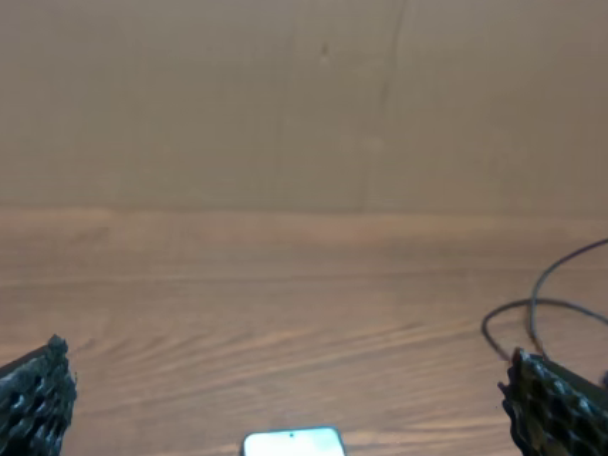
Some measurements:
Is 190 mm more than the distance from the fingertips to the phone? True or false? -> false
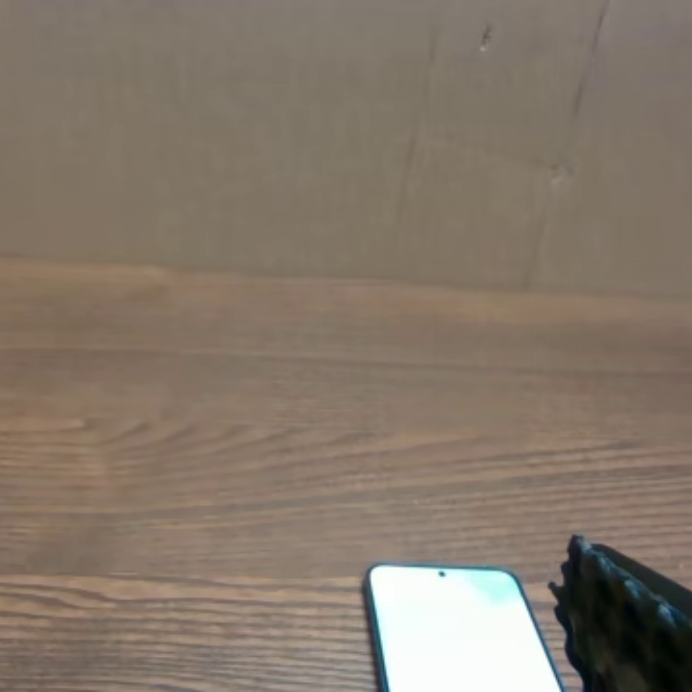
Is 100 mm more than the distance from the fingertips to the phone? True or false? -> false
